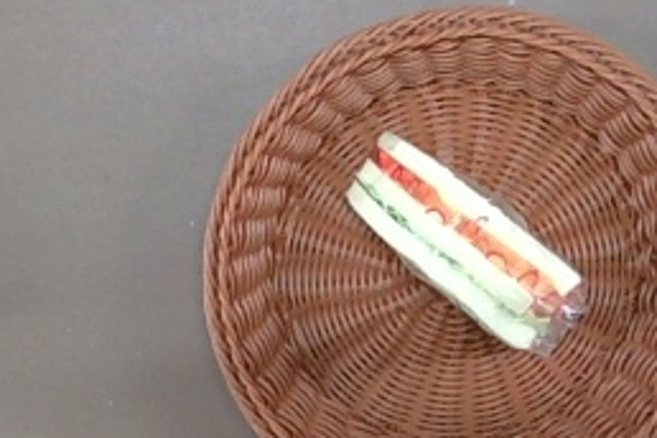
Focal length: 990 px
If this photo were rotated 360 degrees, which side would the sandwich be on, left or right?
a. right
b. left
=> a
If you could just squeeze the round reddish-brown wicker basket @ 311,360 through an opening, would the sandwich make it through that same opening?
a. yes
b. no
=> a
